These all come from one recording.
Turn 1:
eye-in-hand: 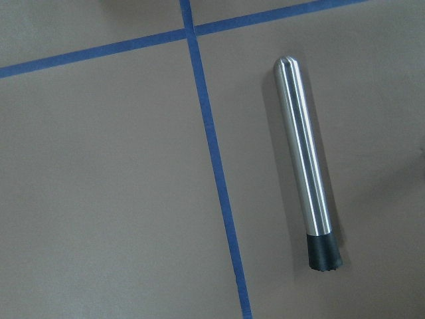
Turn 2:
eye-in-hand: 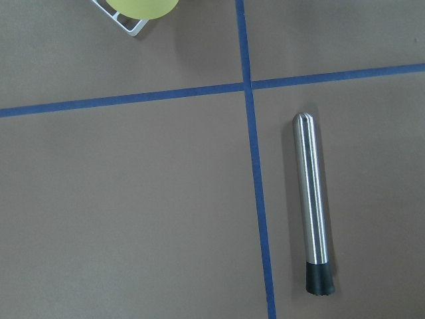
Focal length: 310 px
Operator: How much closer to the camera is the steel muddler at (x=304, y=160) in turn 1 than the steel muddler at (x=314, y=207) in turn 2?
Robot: 7.2 cm
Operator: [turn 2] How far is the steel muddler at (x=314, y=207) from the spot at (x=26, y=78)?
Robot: 37.2 cm
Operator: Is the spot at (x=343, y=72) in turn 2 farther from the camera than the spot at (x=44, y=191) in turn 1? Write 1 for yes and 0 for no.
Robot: 1
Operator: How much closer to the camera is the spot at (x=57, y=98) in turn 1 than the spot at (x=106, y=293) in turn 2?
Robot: 6.3 cm
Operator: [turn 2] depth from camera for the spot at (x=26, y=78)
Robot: 36.4 cm
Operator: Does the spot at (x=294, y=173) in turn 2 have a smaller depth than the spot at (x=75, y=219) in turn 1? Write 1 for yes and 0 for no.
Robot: 0
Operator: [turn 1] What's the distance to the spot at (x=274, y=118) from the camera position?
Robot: 30.7 cm
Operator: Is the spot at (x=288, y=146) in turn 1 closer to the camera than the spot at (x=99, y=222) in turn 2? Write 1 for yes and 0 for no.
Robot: 1
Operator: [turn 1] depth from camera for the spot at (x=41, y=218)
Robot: 31.7 cm
